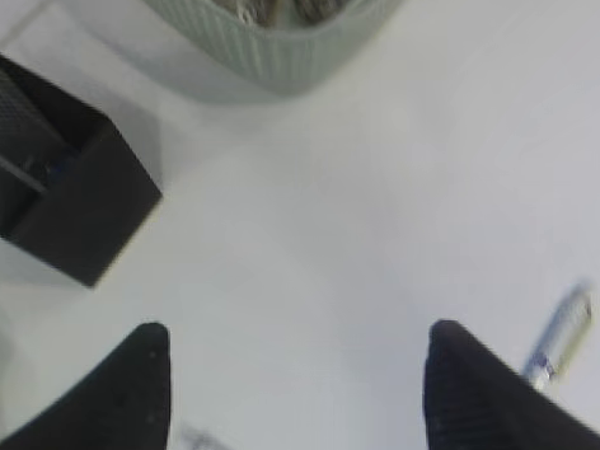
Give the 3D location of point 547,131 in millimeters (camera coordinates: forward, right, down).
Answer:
(394, 154, -58)

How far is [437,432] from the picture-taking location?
11.2 centimetres

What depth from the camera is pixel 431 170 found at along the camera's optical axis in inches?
15.23

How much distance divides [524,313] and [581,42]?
0.616 ft

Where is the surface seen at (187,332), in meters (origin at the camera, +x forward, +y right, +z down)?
(0.358, -0.064, 0.061)

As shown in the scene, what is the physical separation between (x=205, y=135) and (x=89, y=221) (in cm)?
10.5

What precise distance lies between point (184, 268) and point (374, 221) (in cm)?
11.6

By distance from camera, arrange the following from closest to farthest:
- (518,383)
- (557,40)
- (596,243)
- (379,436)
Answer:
(518,383)
(379,436)
(596,243)
(557,40)

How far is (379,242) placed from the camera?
37.3 centimetres

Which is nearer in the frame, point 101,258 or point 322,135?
point 101,258

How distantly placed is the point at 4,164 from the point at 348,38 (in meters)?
0.197

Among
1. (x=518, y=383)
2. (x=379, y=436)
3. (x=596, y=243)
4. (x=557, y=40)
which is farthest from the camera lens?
(x=557, y=40)

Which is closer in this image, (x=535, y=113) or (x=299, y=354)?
(x=299, y=354)

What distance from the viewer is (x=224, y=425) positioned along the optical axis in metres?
0.343

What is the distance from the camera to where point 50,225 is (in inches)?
11.53

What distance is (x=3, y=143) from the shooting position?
0.328 m

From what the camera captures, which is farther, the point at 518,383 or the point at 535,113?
the point at 535,113

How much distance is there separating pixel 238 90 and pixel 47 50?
135 mm

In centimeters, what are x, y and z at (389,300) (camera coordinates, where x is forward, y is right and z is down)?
(36.2, 5.1, 4.3)

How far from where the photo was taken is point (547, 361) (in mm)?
343

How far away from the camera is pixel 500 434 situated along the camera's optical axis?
3.33 inches

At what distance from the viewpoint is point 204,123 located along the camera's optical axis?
400 mm

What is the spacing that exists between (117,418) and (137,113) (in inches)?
13.36
